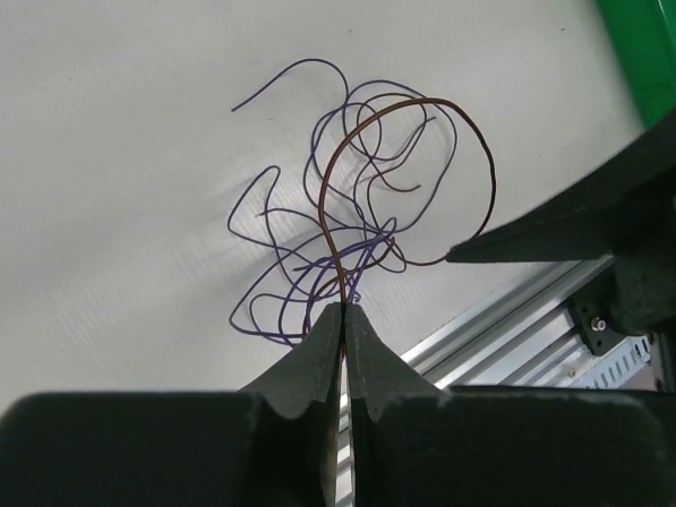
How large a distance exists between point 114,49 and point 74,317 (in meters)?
0.19

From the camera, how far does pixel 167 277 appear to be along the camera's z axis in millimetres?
333

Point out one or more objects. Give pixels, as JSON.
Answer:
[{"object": "brown cable", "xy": [493, 175]}]

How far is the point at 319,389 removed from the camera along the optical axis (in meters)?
0.08

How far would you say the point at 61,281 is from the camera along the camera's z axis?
12.36 inches

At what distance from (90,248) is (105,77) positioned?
4.83 inches

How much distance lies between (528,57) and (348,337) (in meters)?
0.41

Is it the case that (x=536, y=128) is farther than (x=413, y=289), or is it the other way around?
(x=536, y=128)

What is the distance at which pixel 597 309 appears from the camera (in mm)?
436

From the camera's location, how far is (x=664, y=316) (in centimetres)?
17.8

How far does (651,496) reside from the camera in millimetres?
28

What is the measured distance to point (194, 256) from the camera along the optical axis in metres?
0.34

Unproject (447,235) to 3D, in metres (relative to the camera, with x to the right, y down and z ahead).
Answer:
(0.095, -0.015, 0.397)

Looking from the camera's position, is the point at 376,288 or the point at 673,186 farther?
the point at 376,288

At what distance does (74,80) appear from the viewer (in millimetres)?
312

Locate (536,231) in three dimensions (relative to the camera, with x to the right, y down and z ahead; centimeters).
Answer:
(8.6, -0.9, 19.5)

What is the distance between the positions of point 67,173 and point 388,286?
258 mm
